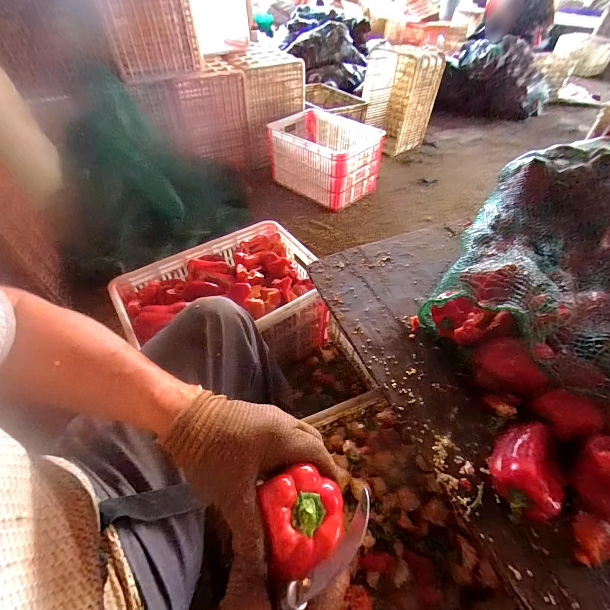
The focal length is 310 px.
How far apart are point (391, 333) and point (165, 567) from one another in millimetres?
491

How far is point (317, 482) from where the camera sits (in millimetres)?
269

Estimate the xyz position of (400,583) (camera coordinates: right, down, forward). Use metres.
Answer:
(0.153, 0.445, 0.498)

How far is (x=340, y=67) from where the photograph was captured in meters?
2.188

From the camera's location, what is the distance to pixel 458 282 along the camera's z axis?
0.586 m

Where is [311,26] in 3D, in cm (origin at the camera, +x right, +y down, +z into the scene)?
(4.4, -185.7, 207.7)

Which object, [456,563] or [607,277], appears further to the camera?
[607,277]

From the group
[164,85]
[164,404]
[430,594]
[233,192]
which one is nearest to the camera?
[164,404]

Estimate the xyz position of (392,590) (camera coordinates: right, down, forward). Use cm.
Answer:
(13.9, 45.3, 49.4)

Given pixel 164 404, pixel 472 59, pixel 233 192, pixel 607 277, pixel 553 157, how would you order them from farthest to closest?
pixel 472 59, pixel 233 192, pixel 553 157, pixel 607 277, pixel 164 404

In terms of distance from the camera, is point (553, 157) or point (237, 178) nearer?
point (553, 157)

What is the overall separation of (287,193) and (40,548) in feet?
5.018

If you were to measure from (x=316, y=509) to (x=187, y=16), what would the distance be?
56.38 inches

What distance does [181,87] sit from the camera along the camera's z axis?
126.1cm

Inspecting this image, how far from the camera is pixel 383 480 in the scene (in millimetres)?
568

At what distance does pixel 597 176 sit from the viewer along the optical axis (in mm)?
702

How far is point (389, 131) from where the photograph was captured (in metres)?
2.016

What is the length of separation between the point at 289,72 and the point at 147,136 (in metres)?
0.699

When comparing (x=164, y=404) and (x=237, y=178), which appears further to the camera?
(x=237, y=178)

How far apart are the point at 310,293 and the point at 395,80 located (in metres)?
1.737

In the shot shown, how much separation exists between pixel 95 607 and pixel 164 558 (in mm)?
104

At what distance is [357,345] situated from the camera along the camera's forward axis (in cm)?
61.0

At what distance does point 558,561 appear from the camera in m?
0.399
